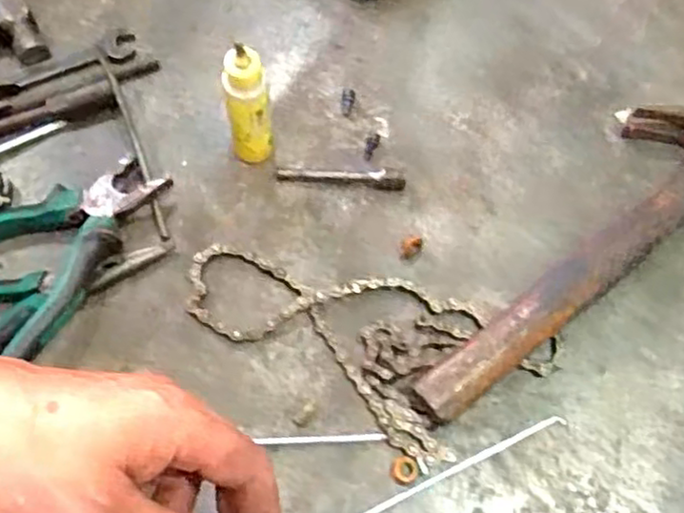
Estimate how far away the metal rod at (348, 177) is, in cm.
50.8
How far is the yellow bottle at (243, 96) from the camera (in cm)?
47.3
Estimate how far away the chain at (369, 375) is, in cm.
45.9
